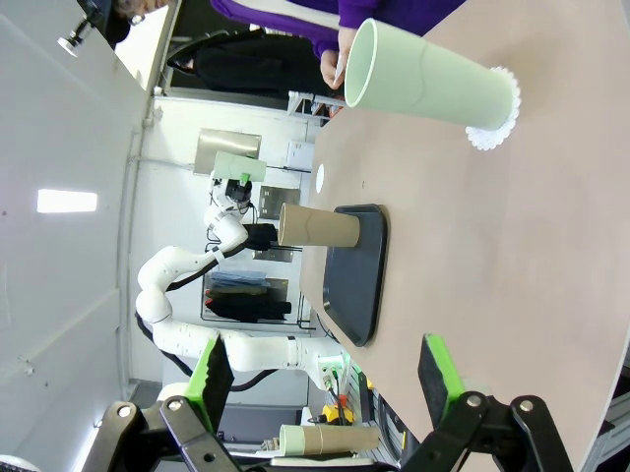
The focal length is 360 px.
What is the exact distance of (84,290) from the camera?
2928mm

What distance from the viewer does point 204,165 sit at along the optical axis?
434.5 cm

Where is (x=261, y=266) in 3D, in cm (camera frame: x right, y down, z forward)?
(-73.3, 26.8, 438.5)

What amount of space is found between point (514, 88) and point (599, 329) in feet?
0.80

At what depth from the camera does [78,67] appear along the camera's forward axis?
2.21 m

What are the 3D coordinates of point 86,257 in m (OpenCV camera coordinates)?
(-2.270, 0.114, 2.952)

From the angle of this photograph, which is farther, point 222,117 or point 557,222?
point 222,117

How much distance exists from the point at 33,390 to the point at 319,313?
2.47 metres

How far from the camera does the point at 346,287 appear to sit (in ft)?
2.53

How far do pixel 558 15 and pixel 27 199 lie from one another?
279.4 cm

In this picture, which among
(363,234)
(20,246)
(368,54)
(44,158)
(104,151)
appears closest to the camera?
(368,54)

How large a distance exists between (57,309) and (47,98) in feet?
5.51

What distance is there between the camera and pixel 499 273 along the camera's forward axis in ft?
1.05

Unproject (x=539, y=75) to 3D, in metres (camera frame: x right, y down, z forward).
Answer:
(0.205, -0.159, 0.264)

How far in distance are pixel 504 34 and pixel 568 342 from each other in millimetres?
318

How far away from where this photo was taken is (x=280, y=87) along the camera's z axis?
2.42 metres

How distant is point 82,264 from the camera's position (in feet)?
9.36

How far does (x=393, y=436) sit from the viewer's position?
0.77m

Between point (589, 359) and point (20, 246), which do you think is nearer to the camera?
point (589, 359)

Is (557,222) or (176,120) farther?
(176,120)

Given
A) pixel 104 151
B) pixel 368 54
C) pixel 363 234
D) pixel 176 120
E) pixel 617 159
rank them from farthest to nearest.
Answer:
pixel 176 120, pixel 104 151, pixel 363 234, pixel 368 54, pixel 617 159

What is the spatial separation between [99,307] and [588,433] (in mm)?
4052

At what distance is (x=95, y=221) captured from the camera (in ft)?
10.29
